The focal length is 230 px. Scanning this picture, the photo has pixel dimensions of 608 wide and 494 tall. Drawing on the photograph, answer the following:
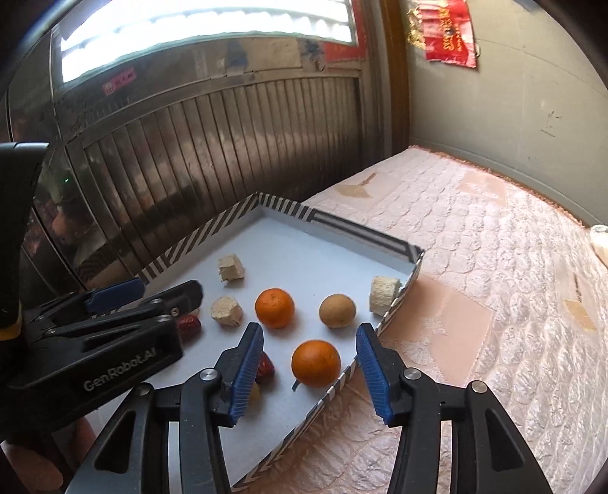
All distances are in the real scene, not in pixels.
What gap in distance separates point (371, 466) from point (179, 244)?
27.4 centimetres

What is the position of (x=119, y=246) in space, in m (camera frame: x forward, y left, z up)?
(0.252, 0.262, 0.034)

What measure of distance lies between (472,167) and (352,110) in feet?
1.073

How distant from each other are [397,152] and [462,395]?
2.520ft

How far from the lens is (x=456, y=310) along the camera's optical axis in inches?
6.86

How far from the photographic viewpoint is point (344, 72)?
1.282 ft

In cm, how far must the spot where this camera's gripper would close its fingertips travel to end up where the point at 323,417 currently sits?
6.3

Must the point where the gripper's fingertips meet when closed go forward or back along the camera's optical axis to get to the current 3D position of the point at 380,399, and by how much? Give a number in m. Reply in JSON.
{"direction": "back", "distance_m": 0.059}

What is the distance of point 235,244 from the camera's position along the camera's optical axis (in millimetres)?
279

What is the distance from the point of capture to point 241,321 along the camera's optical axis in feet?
0.646

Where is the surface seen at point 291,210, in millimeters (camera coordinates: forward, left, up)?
(269, 16, 70)

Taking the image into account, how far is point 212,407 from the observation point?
0.060 metres

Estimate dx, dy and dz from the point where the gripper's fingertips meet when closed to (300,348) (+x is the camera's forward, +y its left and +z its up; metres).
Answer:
(0.017, 0.005, -0.014)

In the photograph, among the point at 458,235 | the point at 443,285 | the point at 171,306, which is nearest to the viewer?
the point at 171,306

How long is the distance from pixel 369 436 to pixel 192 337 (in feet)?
0.543

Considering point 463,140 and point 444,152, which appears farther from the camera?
point 444,152

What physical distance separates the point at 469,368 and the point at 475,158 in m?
0.692

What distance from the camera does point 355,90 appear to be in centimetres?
45.7

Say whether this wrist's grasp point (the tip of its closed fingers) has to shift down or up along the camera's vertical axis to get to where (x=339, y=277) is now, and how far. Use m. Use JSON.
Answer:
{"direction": "up", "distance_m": 0.029}

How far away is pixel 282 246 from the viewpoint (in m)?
0.263

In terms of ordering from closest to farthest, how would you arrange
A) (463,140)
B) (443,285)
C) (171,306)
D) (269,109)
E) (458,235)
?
(171,306)
(443,285)
(458,235)
(269,109)
(463,140)

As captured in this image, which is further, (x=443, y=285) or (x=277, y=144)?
(x=277, y=144)

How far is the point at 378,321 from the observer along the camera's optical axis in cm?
18.0

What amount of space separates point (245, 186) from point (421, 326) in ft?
1.153

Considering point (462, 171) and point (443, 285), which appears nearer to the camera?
point (443, 285)

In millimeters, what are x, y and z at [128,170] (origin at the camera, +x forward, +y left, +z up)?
(226, 236, 133)

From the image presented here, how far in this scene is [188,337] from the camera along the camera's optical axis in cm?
18.6
